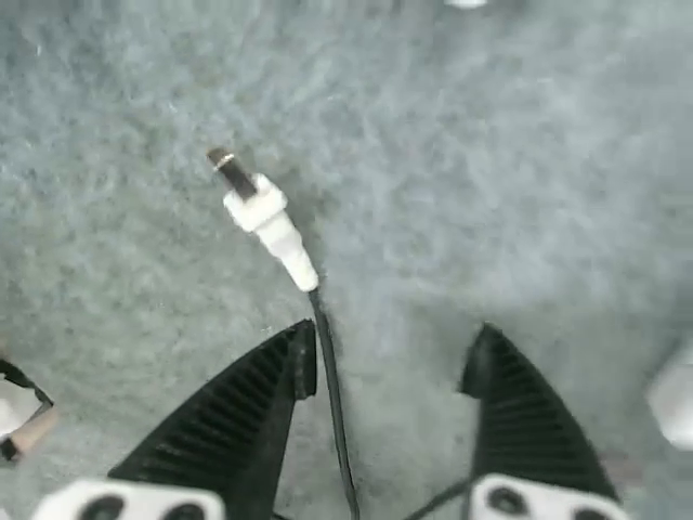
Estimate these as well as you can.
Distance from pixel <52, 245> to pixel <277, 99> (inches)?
approx. 4.0 inches
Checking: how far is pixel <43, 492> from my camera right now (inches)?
approx. 10.1 inches
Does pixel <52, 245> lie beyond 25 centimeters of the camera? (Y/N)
N
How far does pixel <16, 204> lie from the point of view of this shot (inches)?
approx. 6.7 inches
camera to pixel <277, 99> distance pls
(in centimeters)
approx. 13.9 centimeters
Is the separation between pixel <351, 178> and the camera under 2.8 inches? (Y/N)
N
